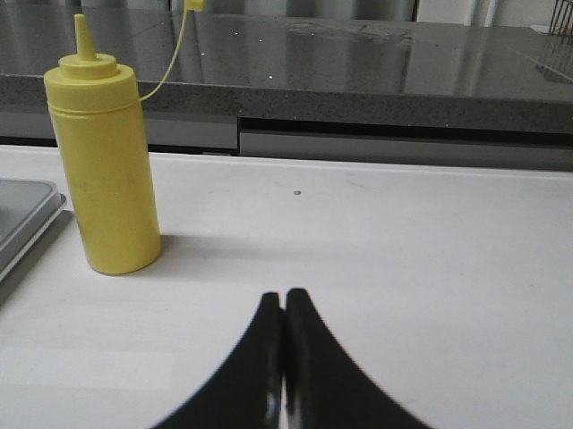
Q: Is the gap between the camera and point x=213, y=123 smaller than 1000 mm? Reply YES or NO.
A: YES
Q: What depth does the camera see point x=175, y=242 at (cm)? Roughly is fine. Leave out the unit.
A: 42
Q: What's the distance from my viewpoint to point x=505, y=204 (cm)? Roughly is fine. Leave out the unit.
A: 50
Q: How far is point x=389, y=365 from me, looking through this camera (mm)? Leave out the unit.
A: 302
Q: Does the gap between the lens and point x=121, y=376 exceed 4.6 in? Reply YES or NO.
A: YES
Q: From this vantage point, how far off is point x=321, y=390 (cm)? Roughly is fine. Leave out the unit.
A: 7
